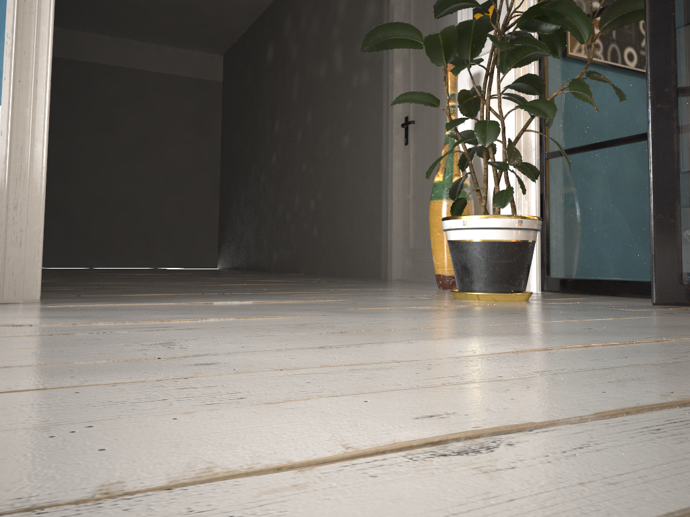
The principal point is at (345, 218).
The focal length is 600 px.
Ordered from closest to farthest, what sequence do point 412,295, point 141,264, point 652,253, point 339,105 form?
point 652,253
point 412,295
point 339,105
point 141,264

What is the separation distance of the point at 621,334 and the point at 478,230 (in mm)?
952

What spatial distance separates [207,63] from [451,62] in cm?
650

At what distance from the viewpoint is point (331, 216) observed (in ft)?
16.6

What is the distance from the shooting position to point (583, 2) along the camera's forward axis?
2652 millimetres

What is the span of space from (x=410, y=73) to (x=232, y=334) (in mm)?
3503

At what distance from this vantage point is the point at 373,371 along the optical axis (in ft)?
2.36

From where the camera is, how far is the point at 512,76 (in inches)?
111

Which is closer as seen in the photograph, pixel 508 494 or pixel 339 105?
pixel 508 494

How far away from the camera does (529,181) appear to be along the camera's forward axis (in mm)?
2807

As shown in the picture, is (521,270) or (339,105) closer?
(521,270)

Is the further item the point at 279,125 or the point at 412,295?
the point at 279,125

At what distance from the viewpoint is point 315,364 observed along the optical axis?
76 centimetres

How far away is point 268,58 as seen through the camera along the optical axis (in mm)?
6675

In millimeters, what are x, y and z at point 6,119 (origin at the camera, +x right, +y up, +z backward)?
(-1029, 299, -1812)

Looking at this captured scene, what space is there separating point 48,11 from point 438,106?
1.36 m

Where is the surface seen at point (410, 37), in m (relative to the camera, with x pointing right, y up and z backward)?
(0.26, 0.70, -2.33)

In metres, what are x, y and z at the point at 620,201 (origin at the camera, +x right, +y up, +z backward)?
(1.13, 0.07, -2.44)

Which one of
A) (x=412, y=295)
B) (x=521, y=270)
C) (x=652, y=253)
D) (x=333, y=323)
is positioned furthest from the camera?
(x=412, y=295)

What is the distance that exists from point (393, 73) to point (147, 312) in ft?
10.7

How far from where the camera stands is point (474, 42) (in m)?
2.22

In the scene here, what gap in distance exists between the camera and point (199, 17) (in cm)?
710

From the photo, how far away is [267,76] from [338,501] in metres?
6.65
